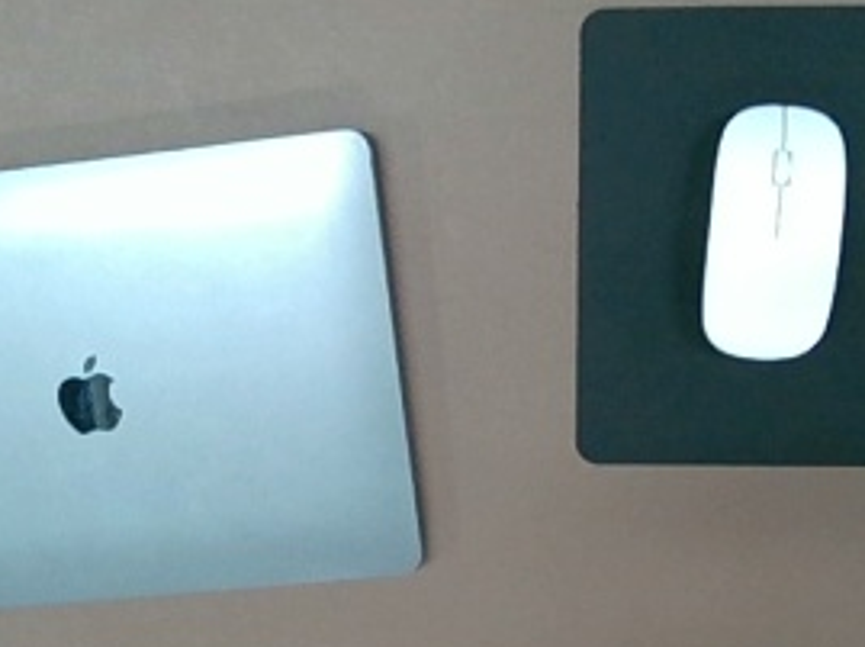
If you rotated this photo by 180 degrees, would the white mouse be the lower of the two, compared with the laptop?
Answer:
Yes.
If you average the pixel positions of the white mouse and the laptop, is the result to the right or left of the laptop?
Answer:
Right.
If you pull the white mouse toward the centre of the photo, on which side of it are you, left or right?
Answer:
Left.
If the camera had to dodge the laptop, which way should it dodge, left or right?
Answer:
Right.
Sweeping a ruler's edge top-to-bottom across the picture, which object does it meet first, the white mouse or the laptop?
Answer:
The white mouse.
